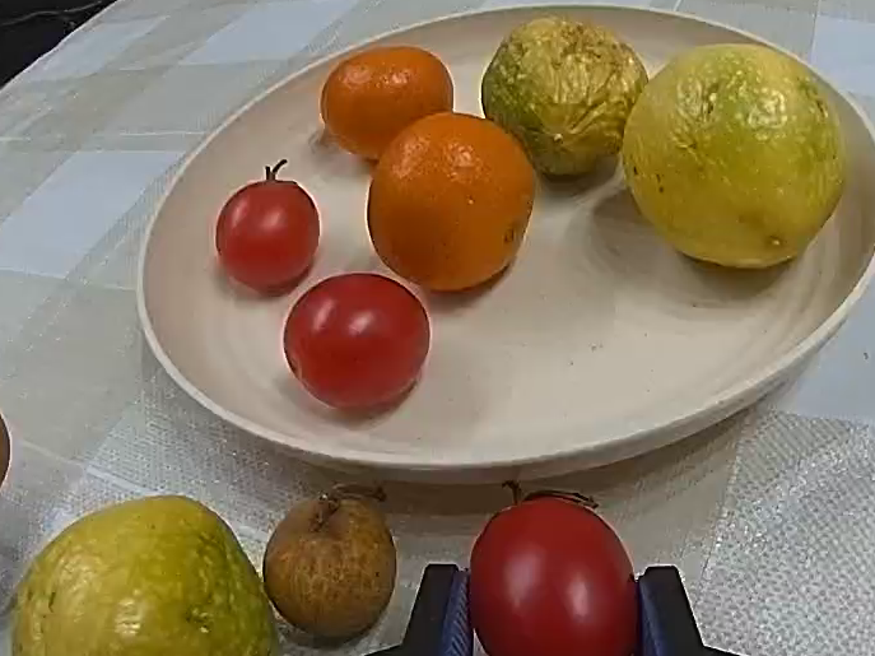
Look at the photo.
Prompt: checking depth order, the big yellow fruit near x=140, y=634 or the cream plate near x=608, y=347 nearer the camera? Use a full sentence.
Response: The nearer to the camera, of the big yellow fruit near x=140, y=634 and the cream plate near x=608, y=347, is the big yellow fruit.

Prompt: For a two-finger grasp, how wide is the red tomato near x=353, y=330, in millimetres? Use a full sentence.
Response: The real-world width of the red tomato near x=353, y=330 is close to 31 mm.

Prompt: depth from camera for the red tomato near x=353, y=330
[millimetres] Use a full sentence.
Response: From the viewpoint of this photo, the red tomato near x=353, y=330 is 157 mm away.

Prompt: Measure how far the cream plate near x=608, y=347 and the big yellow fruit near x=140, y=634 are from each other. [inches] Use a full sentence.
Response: Between the cream plate near x=608, y=347 and the big yellow fruit near x=140, y=634, the distance is 4.7 in.

